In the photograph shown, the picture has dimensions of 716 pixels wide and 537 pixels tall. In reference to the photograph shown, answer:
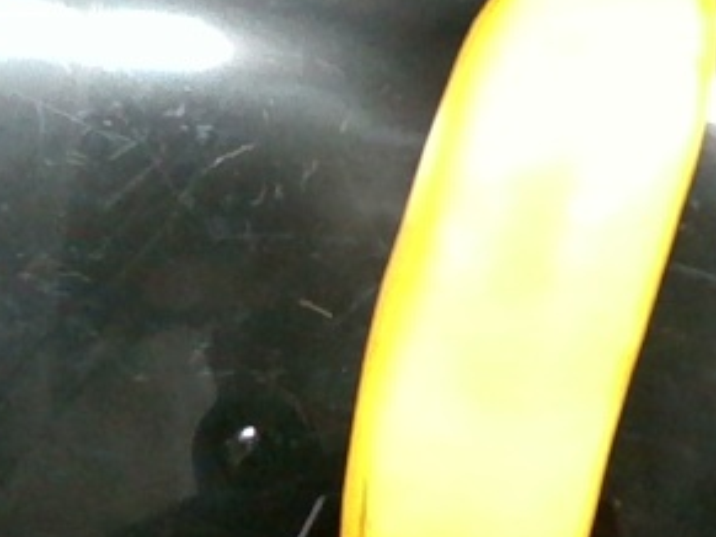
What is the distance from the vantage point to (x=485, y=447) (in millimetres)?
124

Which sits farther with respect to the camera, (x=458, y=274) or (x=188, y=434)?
(x=188, y=434)

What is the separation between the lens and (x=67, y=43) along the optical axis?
0.697ft

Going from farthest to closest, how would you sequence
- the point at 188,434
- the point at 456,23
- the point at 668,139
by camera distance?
the point at 188,434, the point at 456,23, the point at 668,139

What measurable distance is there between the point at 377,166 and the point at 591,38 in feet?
0.31

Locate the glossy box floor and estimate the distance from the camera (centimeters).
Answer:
(28, 262), 22.1 centimeters

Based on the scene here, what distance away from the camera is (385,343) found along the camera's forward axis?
5.00 inches

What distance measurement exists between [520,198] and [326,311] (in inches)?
3.95

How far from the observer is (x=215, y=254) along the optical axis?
0.21m

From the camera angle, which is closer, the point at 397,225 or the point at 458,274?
the point at 458,274

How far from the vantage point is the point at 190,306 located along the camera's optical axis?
0.711ft

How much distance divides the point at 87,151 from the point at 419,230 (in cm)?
11.4

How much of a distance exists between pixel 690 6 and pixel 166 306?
14.0 centimetres

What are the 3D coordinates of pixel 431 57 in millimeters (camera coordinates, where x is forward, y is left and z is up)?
(199, -16, 44)

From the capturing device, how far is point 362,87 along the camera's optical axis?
203mm

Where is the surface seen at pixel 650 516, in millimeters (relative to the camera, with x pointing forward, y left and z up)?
(206, -65, -55)

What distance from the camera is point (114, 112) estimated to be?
8.39 inches

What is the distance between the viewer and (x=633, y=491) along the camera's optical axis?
0.21 meters

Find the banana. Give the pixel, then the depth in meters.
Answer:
(532, 286), 0.118 meters
